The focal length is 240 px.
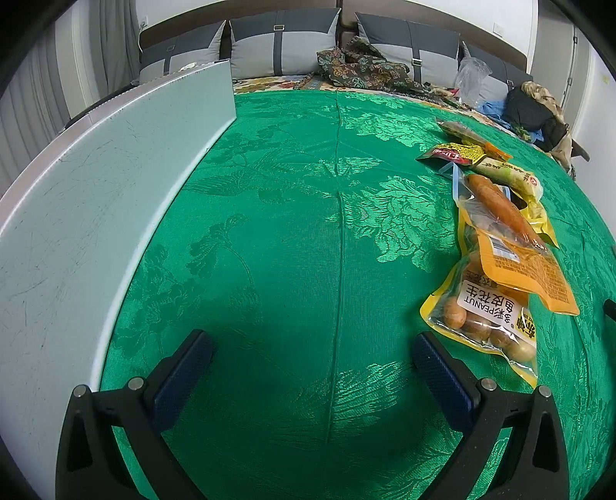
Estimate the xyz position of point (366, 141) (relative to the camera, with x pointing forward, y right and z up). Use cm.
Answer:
(24.6, 6.4, 14.3)

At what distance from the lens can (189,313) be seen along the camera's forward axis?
12.1 cm

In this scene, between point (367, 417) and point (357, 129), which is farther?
point (357, 129)

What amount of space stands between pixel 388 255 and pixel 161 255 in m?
0.16

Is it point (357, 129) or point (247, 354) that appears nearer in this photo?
point (247, 354)

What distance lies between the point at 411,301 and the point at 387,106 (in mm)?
394

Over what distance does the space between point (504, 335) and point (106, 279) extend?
0.761 ft

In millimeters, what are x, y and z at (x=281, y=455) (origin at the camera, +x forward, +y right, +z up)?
(80, -13, -85)

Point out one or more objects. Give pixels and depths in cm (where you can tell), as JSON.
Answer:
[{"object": "pale grey box wall", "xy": [96, 215]}, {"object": "yellow peanut bag", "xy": [485, 319], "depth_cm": 9.7}, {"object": "orange sausage packet", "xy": [508, 235], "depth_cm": 11.3}]

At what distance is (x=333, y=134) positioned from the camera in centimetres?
25.5

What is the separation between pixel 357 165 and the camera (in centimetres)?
21.0

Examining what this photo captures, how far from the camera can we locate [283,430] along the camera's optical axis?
0.09m

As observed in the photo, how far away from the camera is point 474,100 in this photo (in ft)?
2.59

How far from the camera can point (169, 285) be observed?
132mm

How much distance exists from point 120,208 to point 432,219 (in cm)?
22.7

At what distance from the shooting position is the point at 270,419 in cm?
9.0

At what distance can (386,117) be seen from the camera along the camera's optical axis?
31.0 centimetres
